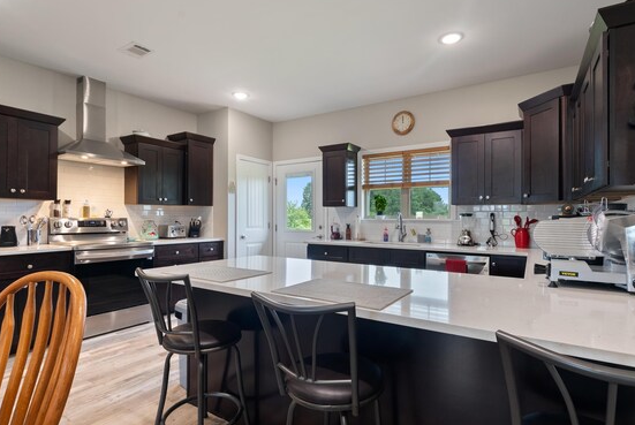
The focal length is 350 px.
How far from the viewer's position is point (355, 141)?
5188mm

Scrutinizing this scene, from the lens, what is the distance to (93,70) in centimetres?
393

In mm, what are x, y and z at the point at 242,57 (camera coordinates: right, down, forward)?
(-754, -1579, 3569)

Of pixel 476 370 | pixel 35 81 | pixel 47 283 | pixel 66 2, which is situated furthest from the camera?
pixel 35 81

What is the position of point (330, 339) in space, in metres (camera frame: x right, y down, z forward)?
(0.07, 0.63, 1.73)

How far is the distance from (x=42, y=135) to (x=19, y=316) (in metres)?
1.79

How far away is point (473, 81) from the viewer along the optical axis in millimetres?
4068

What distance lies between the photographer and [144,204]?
4.62 m

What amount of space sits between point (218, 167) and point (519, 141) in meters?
3.98

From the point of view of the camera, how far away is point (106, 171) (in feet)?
14.7

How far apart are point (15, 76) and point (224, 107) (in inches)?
89.9

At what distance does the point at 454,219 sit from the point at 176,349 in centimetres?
359

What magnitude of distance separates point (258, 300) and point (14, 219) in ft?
12.4

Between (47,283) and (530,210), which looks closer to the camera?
(47,283)

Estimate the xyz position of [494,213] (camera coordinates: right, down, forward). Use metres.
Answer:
(2.12, 0.01, 4.07)

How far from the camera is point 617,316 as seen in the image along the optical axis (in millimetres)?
1177

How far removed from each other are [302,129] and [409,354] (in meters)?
4.71

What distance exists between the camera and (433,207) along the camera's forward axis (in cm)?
456

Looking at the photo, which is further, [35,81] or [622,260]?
[35,81]

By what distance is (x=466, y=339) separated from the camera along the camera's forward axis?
1327 mm

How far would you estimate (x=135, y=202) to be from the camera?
4.52 m

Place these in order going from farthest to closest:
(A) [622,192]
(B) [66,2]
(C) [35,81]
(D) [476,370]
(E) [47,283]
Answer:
(C) [35,81] → (B) [66,2] → (A) [622,192] → (D) [476,370] → (E) [47,283]

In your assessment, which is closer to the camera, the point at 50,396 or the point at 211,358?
the point at 50,396
